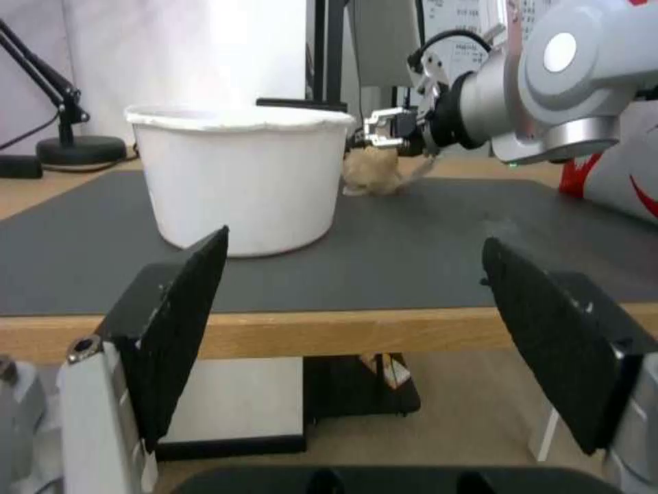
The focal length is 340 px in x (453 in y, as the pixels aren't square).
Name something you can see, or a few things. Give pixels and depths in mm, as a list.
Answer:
- bowl (240, 182): 278 mm
- mat (410, 241): 372 mm

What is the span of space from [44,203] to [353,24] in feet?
6.201

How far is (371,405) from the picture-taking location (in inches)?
48.86

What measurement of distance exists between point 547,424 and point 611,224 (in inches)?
35.20

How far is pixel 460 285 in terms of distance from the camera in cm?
29.5

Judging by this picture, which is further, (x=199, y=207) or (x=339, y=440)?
(x=339, y=440)

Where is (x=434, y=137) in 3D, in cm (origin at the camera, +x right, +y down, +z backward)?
(13.9, -10.8, -43.8)

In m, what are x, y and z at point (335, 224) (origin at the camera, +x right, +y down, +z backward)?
(0.009, -0.021, -0.402)

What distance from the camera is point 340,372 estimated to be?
4.457 ft

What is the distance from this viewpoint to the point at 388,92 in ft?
9.558

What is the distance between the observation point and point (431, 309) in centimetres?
26.6

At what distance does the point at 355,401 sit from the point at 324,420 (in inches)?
4.96

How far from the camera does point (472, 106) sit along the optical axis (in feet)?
1.202

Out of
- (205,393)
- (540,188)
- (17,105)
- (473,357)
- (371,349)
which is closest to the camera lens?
(371,349)

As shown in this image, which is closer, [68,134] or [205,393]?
[68,134]

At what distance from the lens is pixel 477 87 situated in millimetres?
358

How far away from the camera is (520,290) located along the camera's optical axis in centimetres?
10.5

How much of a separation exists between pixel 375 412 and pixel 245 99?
0.917m
